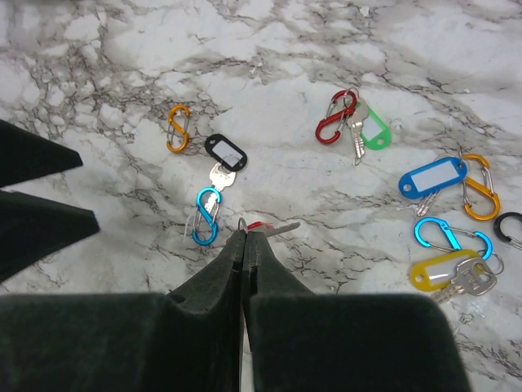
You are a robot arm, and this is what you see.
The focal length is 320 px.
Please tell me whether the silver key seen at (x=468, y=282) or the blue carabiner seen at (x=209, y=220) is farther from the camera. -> The blue carabiner, I'd say.
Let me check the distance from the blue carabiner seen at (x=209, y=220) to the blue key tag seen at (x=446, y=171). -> Roughly 19.3 cm in a straight line.
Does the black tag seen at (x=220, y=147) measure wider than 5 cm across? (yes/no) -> no
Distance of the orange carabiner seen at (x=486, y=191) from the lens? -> Estimated at 22.9 cm.
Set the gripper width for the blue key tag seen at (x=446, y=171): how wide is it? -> Somewhere near 2.1 cm.
